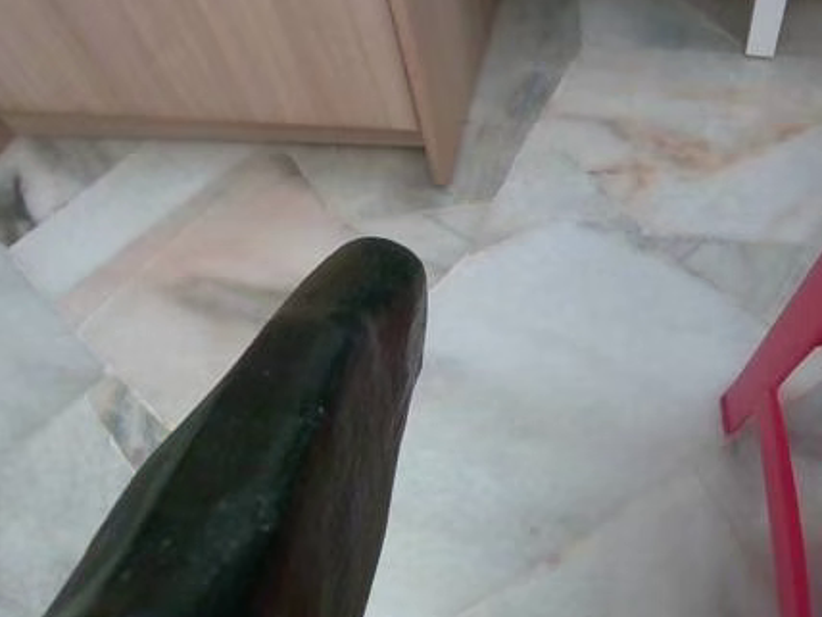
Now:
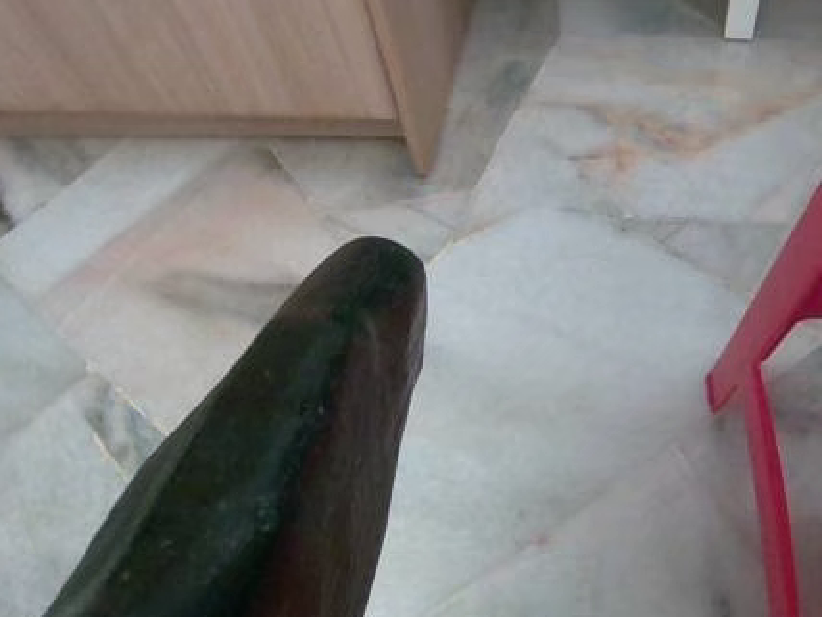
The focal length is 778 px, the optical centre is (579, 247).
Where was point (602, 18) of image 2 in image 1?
[623, 31]
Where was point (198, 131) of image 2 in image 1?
[220, 136]
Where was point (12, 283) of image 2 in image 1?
[33, 283]
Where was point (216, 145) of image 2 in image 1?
[236, 149]
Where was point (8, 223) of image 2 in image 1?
[30, 223]
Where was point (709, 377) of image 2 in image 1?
[725, 398]
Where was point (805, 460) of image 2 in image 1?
[819, 486]
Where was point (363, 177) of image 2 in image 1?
[383, 186]
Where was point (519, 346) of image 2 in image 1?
[534, 362]
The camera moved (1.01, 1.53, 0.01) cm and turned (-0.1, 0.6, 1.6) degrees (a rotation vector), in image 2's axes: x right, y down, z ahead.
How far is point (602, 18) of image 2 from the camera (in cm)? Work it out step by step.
Same point in image 1: (623, 31)
Lens distortion: small
With the camera's turn undone = (623, 31) rotated by (0.1, -0.6, -1.6) degrees = (609, 29)
Parallax in y = 29 - 18 = 11 px
Pixels from centre = 29 - 247 = -218 px
Depth = (focal length * move down - pixels from centre * move ahead) / parallax = (778 * 1.53 - (-218) * 0.01) / 11 = (1190.34 - (-2.18)) / 11 = 1192.52 / 11 = 108.4 cm
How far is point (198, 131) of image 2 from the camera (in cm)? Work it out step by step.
Same point in image 1: (220, 136)
Lens distortion: small
With the camera's turn undone = (220, 136) rotated by (0.1, -0.6, -1.6) degrees = (207, 144)
Parallax in y = 144 - 131 = 13 px
Pixels from centre = 144 - 247 = -103 px
Depth = (focal length * move down - pixels from centre * move ahead) / parallax = (778 * 1.53 - (-103) * 0.01) / 13 = (1190.34 - (-1.03)) / 13 = 1191.37 / 13 = 91.6 cm
